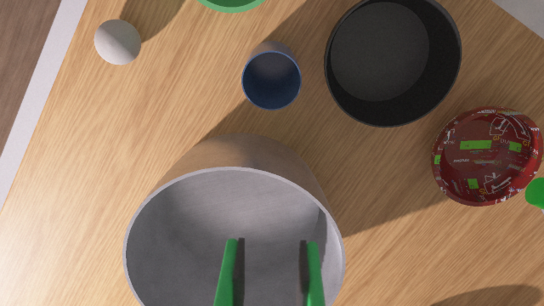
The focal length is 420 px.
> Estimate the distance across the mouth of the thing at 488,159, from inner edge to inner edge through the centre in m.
0.092 m
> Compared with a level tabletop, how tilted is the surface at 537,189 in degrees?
90 deg
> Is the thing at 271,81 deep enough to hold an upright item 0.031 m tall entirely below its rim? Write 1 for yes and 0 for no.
1
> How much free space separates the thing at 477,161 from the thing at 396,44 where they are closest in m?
0.033 m
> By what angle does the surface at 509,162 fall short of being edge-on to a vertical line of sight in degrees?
39 deg
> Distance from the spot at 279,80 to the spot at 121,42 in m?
0.146 m
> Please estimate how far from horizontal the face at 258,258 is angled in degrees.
0 deg
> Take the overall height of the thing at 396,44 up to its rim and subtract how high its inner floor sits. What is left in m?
0.047 m
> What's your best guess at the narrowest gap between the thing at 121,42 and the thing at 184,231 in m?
0.099 m
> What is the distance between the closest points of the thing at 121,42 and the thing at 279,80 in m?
0.096 m
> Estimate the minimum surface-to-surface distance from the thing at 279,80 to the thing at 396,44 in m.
0.021 m
